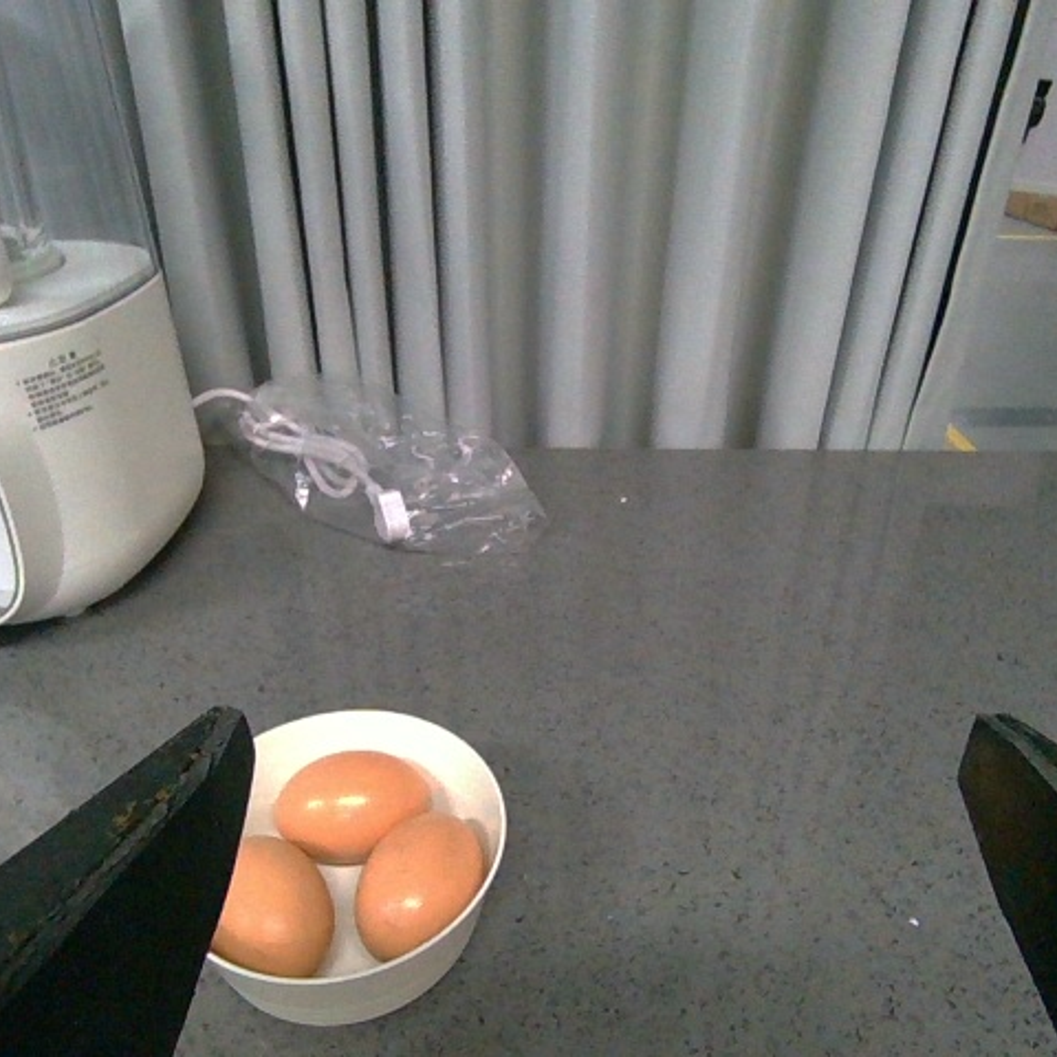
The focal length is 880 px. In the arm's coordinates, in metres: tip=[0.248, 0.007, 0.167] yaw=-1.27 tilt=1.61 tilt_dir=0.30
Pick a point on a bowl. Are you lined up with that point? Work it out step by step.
Bowl: pixel (368, 992)
Where the gripper would land if it went straight down: below the image
Error right in the image ≈ -0.060 m
Error up in the image ≈ 0.096 m
Image right, in the arm's axes = (cos(yaw), sin(yaw)) = (cos(-1.27), sin(-1.27)) = (0.296, -0.955)
Image up, in the arm's axes = (-sin(yaw), cos(yaw)) = (0.955, 0.296)
Move = error right * image right + error up * image up = -0.060 * (0.296, -0.955) + 0.096 * (0.955, 0.296) = (0.074, 0.086) m
Target = tip + move = (0.248, 0.007) + (0.074, 0.086) = (0.322, 0.093) m
Distance to move = sqrt(0.074^2 + 0.086^2) = 0.113 m
Lined up (within 0.02 m)? 0.113 >= 0.02, so no
